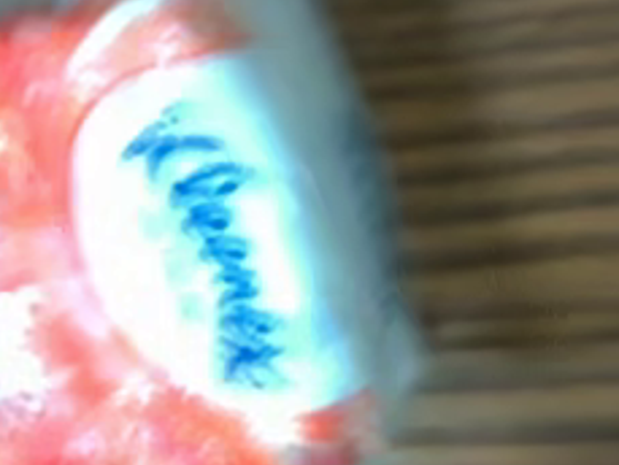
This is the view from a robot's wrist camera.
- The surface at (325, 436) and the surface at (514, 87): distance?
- 46 mm.
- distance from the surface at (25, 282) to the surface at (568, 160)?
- 65 mm.
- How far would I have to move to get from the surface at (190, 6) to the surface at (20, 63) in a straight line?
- 21 mm.
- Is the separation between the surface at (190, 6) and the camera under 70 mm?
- Nope.
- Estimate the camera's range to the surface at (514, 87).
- 101 mm.
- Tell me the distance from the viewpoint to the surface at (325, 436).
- 99 mm.
